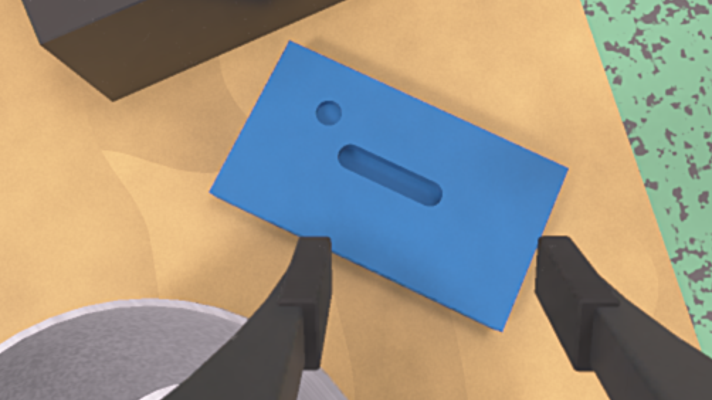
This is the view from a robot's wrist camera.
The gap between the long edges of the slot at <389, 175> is 9 millimeters.
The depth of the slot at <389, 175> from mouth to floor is 8 millimeters.
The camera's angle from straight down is 8 degrees.
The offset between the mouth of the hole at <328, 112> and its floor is 5 millimeters.
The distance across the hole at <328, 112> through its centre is 9 millimeters.
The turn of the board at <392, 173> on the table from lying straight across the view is 25 degrees.
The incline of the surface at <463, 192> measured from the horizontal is 0 degrees.
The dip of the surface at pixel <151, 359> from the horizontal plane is 53 degrees.
